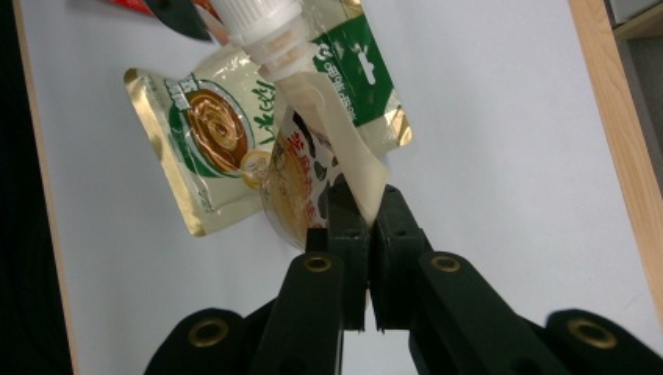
how far away is point x=94, y=283 from the small spouted pouch at x=344, y=147
Round it.
approximately 21 centimetres
How far is the small spouted pouch at x=344, y=147 from me, looking through this camera? Round it.
approximately 9 centimetres
At what distance from the camera does point x=254, y=338 appear? Round it.
approximately 6 centimetres
Okay, point x=535, y=207 versus point x=94, y=283: which one's closer to the camera?
point x=94, y=283
Distance of point x=457, y=33 from the lens? Round it.
approximately 32 centimetres
